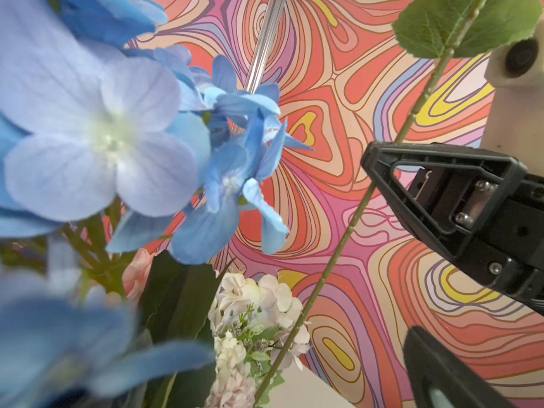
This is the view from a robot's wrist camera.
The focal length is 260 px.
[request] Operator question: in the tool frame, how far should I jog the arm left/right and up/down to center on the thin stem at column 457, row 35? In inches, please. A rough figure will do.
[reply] Right: 4 in / up: 4 in.
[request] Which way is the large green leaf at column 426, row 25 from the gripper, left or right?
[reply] Right.
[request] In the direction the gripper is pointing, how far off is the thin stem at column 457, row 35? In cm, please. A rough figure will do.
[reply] 10 cm.
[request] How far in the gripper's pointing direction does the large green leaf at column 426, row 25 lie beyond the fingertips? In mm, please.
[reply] 120 mm.
